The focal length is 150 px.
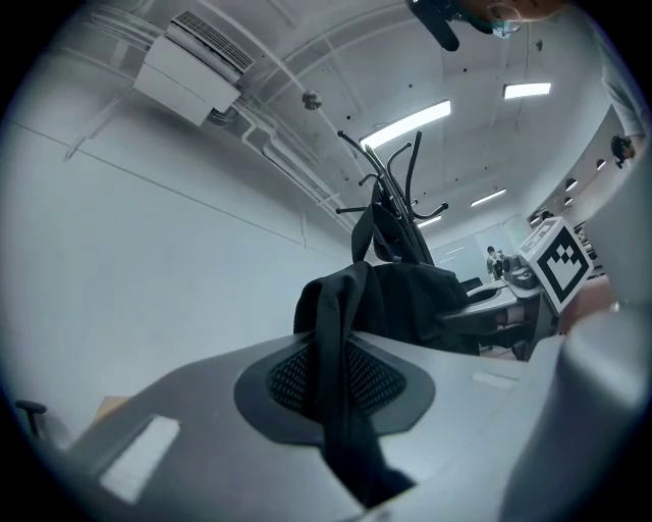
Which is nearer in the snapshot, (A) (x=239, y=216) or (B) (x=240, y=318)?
(B) (x=240, y=318)

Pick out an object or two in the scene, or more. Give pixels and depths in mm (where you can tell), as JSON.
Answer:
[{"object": "rack", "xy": [392, 205], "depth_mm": 411}, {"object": "black strap", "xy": [341, 409]}, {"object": "bag", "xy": [402, 301]}]

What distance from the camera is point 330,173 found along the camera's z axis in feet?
8.251

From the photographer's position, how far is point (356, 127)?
6.132ft

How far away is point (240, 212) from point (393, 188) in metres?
1.410

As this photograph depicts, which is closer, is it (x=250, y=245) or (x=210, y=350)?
(x=210, y=350)

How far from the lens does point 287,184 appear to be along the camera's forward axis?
225.7 cm

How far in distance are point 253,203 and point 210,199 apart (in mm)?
485

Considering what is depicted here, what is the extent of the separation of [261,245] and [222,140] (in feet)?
4.457

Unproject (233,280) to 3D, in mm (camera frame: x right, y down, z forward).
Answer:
(-731, 175, 1097)

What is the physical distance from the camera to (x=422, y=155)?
2.509 metres

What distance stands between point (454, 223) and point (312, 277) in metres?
4.984

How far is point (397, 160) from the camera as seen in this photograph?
8.559ft

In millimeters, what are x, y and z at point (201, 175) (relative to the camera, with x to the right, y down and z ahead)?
(-1112, -736, 1038)

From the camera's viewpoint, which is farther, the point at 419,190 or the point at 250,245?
the point at 419,190

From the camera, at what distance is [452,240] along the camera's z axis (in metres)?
3.989

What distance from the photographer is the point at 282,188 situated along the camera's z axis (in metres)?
2.104

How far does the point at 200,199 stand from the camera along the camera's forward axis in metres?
1.003
